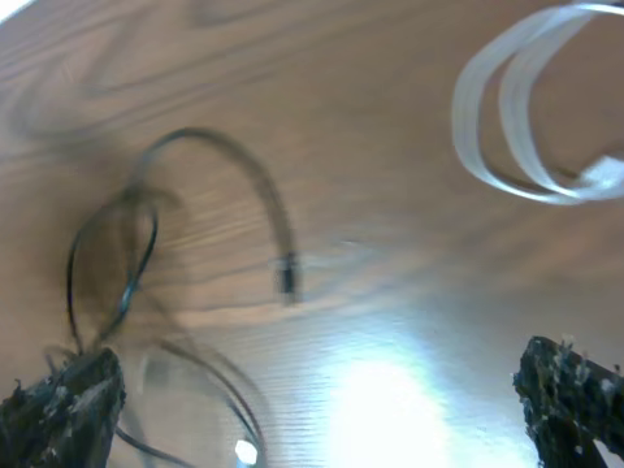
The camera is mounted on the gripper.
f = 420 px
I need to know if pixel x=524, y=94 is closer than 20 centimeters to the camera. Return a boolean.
False
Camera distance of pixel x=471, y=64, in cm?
27.1
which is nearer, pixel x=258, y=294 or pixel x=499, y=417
pixel x=499, y=417
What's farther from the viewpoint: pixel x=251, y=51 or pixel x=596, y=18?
pixel x=251, y=51
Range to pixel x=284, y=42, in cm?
31.5
